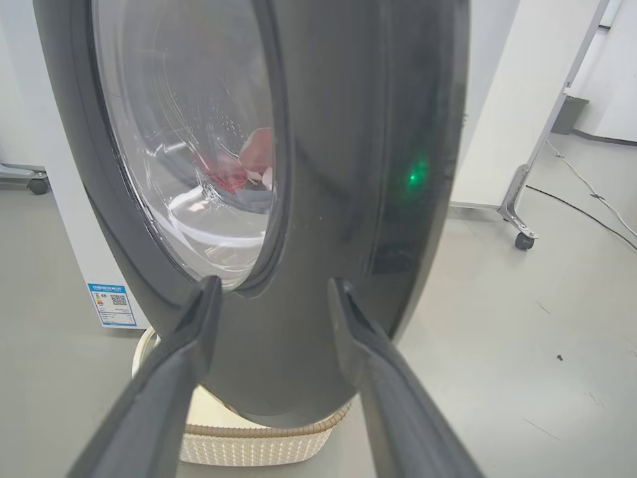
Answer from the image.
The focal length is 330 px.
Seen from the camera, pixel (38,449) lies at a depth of four hundred sixteen millimetres.
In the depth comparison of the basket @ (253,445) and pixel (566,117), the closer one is the basket @ (253,445).
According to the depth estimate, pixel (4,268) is six hundred eighty-eight millimetres from the camera.
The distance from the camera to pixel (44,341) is five hundred fifty-seven millimetres.
